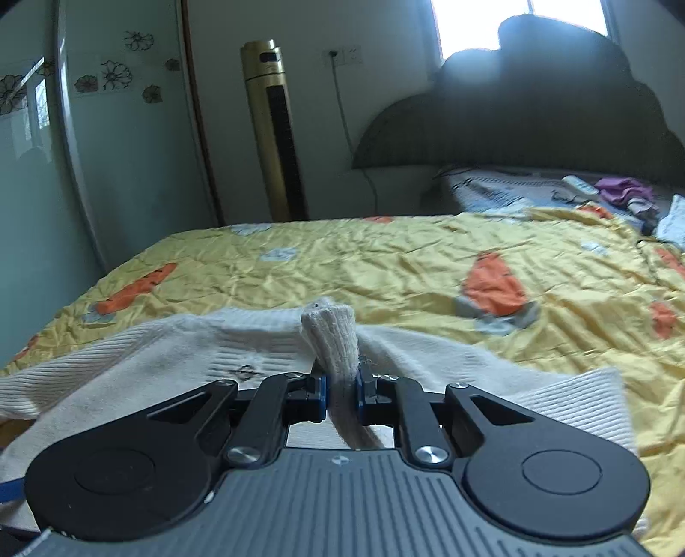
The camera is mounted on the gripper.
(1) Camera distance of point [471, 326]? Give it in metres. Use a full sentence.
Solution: Point [471, 326] lies at roughly 0.319 meters from the camera.
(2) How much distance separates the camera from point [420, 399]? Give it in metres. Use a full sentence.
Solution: From the viewpoint of this photo, point [420, 399] is 0.082 meters away.
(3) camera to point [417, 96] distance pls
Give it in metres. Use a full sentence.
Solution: Looking through the camera, point [417, 96] is about 1.160 meters away.
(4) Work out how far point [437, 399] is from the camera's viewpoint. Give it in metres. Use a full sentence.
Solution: Point [437, 399] sits 0.087 meters from the camera.
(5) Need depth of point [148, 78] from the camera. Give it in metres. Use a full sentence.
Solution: Point [148, 78] has a depth from the camera of 0.973 meters.
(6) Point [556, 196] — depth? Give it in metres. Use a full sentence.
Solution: The distance from the camera to point [556, 196] is 0.787 meters.
